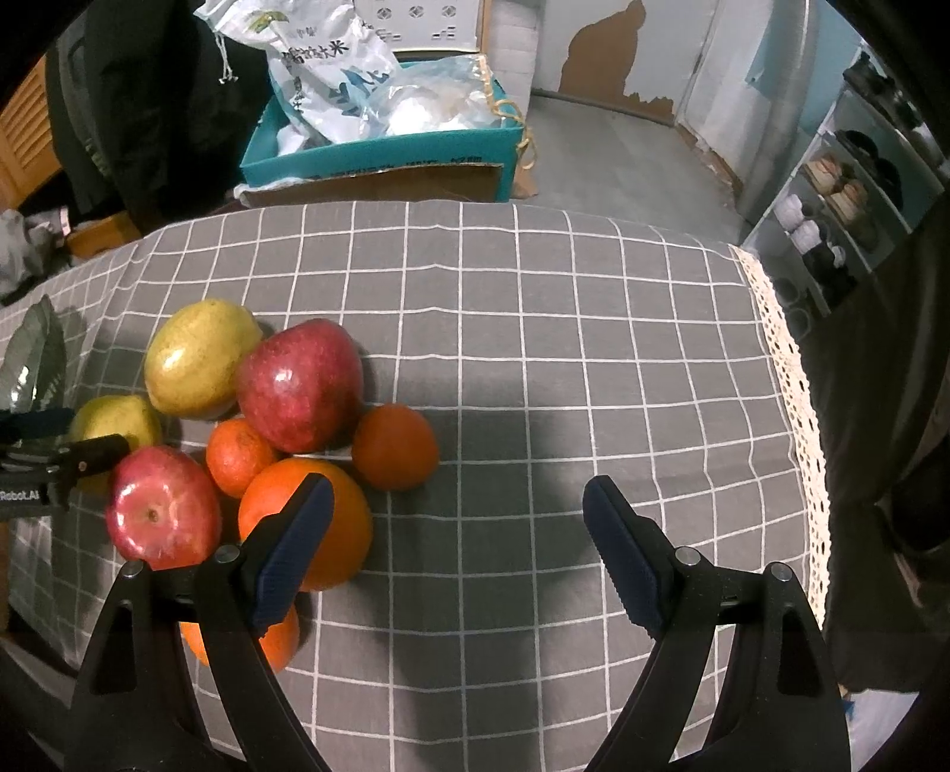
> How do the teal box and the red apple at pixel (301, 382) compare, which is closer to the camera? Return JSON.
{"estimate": "red apple"}
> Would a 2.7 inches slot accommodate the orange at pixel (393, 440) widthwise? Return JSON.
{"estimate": true}
